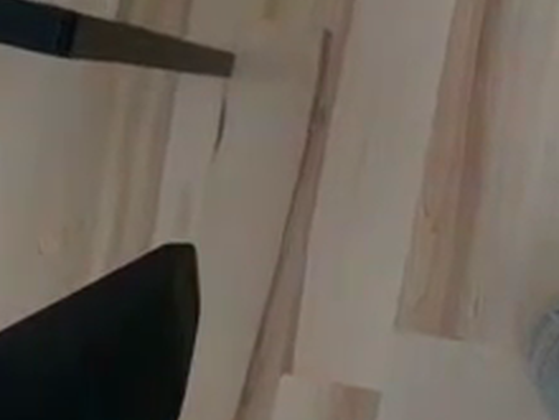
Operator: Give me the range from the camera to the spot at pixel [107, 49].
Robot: 21.4cm.
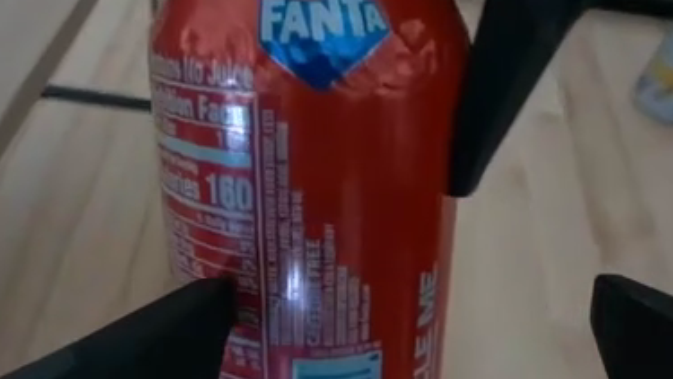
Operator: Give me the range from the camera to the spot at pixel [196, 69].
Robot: 10.0cm.
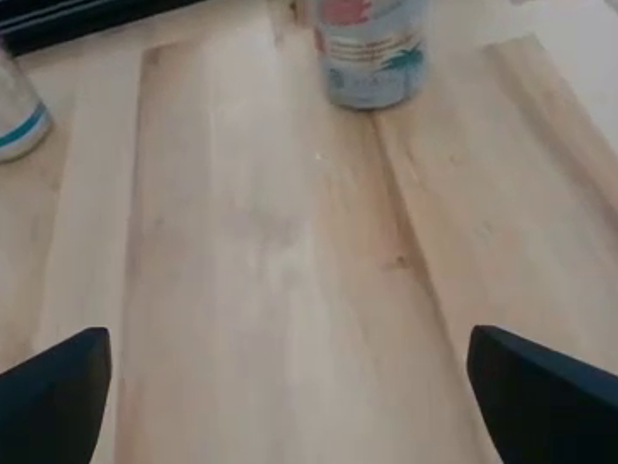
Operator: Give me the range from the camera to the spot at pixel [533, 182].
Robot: 26.1cm.
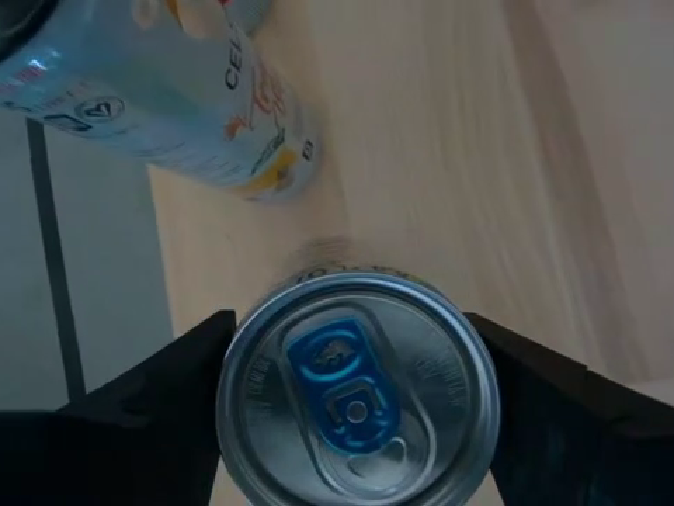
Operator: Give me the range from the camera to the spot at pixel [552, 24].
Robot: 34.3cm.
